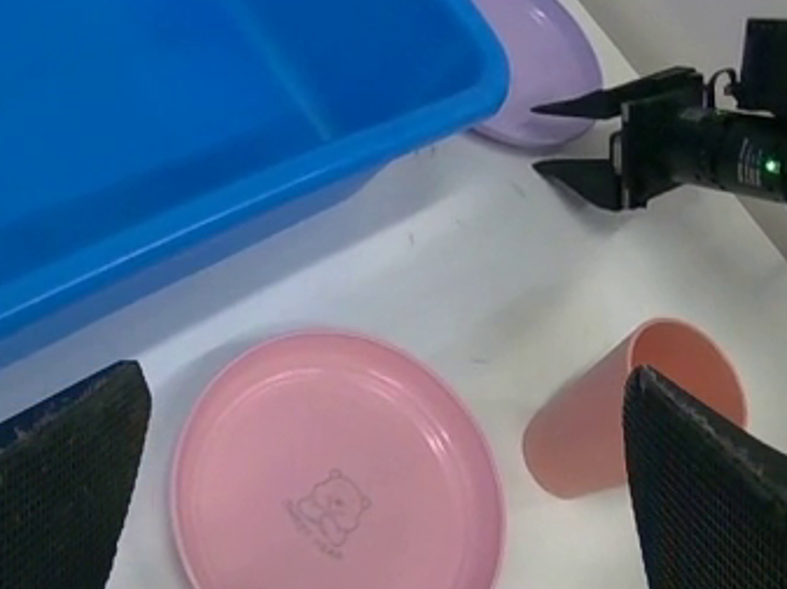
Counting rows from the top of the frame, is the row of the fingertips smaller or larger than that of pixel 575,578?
smaller
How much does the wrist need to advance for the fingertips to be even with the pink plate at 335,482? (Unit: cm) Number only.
16.0
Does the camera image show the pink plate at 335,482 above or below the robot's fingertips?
below
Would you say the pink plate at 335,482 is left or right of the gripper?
left
